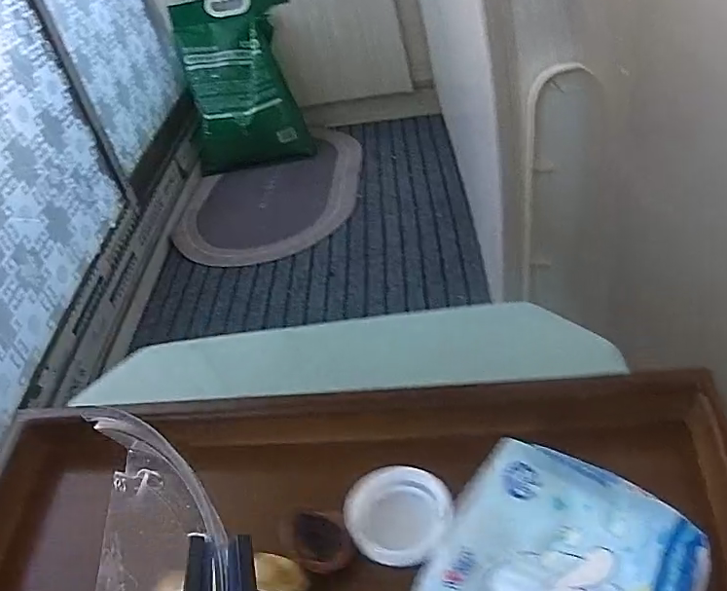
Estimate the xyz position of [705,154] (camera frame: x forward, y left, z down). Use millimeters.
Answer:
(253, -170, -74)

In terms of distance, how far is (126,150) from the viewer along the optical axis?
1.128 meters

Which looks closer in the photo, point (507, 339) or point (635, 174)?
point (507, 339)

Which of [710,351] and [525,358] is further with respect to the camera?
[710,351]

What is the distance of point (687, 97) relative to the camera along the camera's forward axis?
259 mm

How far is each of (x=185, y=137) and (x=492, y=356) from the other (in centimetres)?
125.4

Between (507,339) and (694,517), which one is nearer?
(694,517)

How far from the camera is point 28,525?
0.191m

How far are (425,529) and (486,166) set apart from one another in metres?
0.565

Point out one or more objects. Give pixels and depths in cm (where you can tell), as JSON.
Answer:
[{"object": "blue tissue pack", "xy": [562, 583], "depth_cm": 14.0}, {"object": "clear plastic lid", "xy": [158, 510]}, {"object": "white cap", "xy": [398, 515], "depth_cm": 17.3}]

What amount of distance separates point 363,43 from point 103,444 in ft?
4.174

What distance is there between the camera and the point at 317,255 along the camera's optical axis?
104.6 centimetres

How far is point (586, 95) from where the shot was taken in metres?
0.470

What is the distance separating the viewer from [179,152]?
4.240 ft

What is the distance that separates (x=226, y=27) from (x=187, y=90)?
0.991 ft

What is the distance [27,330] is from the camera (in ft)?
2.331

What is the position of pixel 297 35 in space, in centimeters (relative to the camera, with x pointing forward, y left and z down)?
(128.9, 12.1, -60.4)

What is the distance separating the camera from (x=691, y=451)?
0.182 meters
